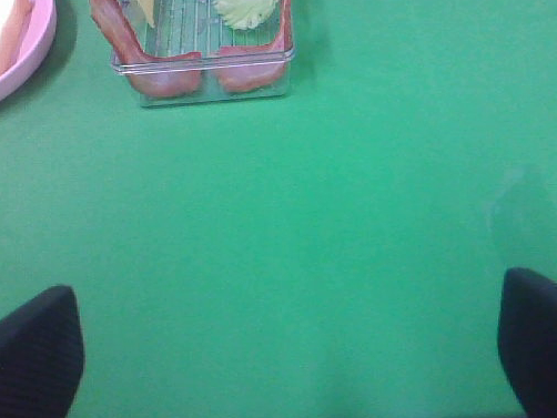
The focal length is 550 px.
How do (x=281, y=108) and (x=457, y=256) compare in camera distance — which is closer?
(x=457, y=256)

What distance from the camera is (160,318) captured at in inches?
13.61

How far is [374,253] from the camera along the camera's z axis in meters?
0.36

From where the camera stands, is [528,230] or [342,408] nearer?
[342,408]

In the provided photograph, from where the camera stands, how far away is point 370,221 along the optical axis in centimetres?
37.0

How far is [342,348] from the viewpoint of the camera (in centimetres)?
33.0

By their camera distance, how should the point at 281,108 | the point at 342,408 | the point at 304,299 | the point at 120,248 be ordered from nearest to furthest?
the point at 342,408 → the point at 304,299 → the point at 120,248 → the point at 281,108

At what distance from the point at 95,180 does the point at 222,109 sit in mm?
108

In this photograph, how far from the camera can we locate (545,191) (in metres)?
0.37

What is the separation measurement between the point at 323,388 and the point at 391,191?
0.455 ft

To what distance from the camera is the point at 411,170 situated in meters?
0.39

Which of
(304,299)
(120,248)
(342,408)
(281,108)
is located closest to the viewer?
(342,408)

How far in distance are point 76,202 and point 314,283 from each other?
0.582 ft

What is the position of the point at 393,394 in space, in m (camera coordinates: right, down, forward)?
(0.063, 0.102, 0.316)

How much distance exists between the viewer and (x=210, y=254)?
36.5 centimetres

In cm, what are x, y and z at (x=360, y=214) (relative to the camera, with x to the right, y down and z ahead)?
(5.5, 0.4, 37.3)

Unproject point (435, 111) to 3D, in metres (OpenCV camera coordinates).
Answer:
(0.118, -0.074, 0.414)

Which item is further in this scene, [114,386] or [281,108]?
[281,108]

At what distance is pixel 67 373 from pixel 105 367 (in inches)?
9.27

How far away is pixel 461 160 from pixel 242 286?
6.96 inches

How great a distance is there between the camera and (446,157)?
39.2 centimetres

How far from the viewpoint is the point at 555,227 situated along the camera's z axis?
35.9 cm

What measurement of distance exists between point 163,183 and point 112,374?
131mm
